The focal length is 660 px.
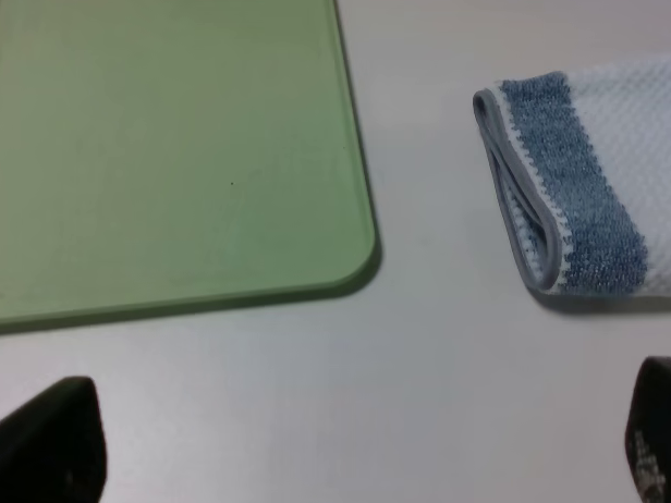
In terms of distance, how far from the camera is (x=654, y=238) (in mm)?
369

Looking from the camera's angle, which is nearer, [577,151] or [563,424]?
[563,424]

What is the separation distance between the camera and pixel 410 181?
1.406 ft

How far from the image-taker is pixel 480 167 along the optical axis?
0.435 meters

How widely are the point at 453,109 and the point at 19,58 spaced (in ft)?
1.020

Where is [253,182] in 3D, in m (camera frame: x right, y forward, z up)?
(-0.053, 0.424, 0.044)

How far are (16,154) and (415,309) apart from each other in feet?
0.903

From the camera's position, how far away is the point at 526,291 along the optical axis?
1.275 ft

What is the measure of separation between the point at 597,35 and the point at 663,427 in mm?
461

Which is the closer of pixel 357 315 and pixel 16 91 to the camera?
pixel 357 315

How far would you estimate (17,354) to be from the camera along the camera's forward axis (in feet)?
1.195

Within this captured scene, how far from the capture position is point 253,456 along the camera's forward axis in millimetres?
338

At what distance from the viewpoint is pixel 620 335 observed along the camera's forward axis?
1.231 feet

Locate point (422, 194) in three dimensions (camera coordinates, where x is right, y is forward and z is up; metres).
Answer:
(0.055, 0.424, 0.037)

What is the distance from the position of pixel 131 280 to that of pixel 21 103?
16.6cm

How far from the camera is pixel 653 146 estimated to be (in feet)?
1.372

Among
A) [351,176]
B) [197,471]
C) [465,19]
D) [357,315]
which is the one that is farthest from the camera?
[465,19]

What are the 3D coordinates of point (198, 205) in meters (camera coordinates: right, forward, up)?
(-0.086, 0.415, 0.029)

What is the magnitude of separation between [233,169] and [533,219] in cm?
18.9

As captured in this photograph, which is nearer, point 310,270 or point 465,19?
point 310,270

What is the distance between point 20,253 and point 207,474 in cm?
17.6

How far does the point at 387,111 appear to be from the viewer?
45.9 centimetres

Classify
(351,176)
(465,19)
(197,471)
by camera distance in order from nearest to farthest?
(197,471) → (351,176) → (465,19)
